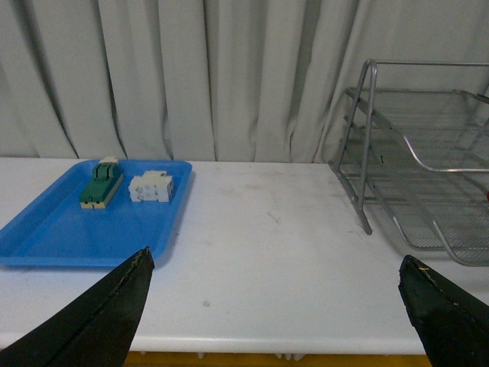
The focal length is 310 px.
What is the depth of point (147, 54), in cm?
59.9
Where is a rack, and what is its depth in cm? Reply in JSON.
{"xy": [428, 169], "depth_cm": 39.8}
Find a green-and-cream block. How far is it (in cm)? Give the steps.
Location: (102, 184)
Edge pixels: (91, 179), (116, 192)
Apparent size = sqrt((116 - 91)^2 + (192 - 179)^2) = 28 px
Real size: about 5.2 cm
Depth = focal length * real size / apparent size = 310 * 5.2 / 28 = 57.6 cm
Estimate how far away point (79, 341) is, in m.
0.064
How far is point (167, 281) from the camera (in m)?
0.425
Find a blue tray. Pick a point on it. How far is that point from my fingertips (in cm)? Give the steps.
Where the fingertips would meet: pixel (271, 252), depth: about 10.2 cm
Blue tray: pixel (46, 238), depth: about 50.2 cm
Ahead = object depth - fingertip depth = 50.2 - 10.2 = 40.0 cm
Right of the fingertips: about -33.8 cm
Down from the fingertips: about 6.2 cm
Straight-line distance = sqrt(ahead^2 + right^2 + down^2) = sqrt(40.0^2 + (-33.8)^2 + 6.2^2) = 52.7 cm
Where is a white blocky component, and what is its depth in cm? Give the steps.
Location: (150, 187)
Edge pixels: (129, 186), (173, 186)
Apparent size = 173 - 129 = 44 px
Real size: about 8.3 cm
Depth = focal length * real size / apparent size = 310 * 8.3 / 44 = 58.5 cm
